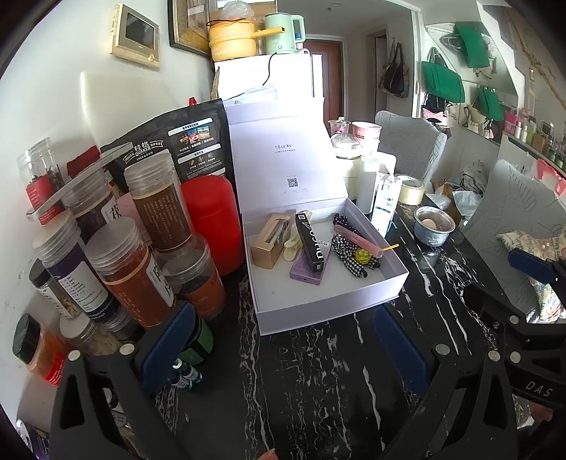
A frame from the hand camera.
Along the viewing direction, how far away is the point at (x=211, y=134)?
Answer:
From the lens, the point at (x=211, y=134) is about 13.8 inches away.
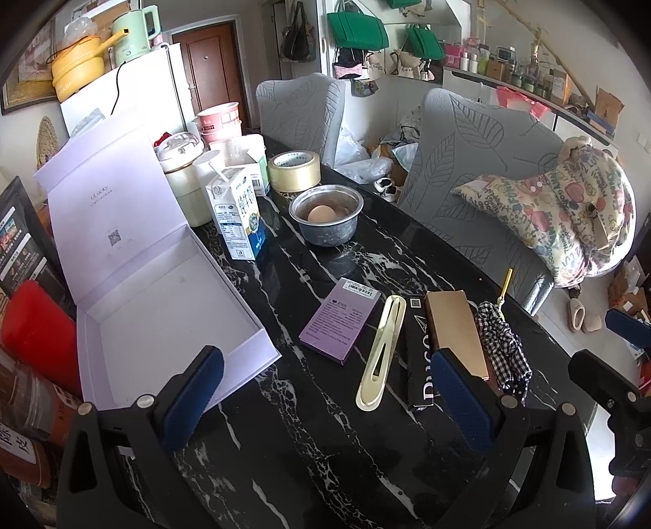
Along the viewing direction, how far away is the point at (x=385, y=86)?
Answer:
From the lens, the point at (x=385, y=86) is about 66.1 inches away.
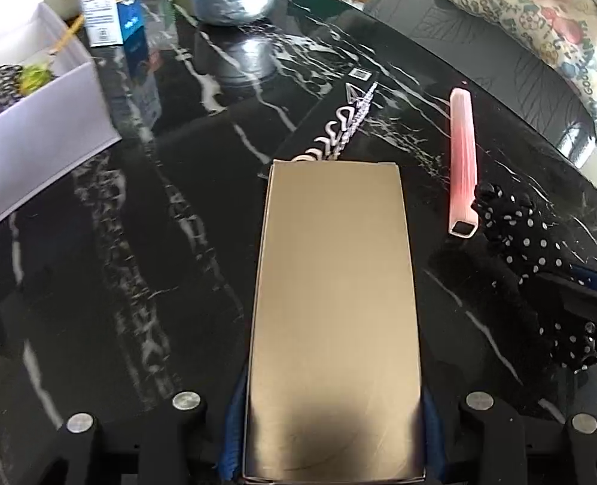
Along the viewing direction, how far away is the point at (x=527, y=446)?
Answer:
From the lens, the point at (x=527, y=446) is about 2.4 inches away.
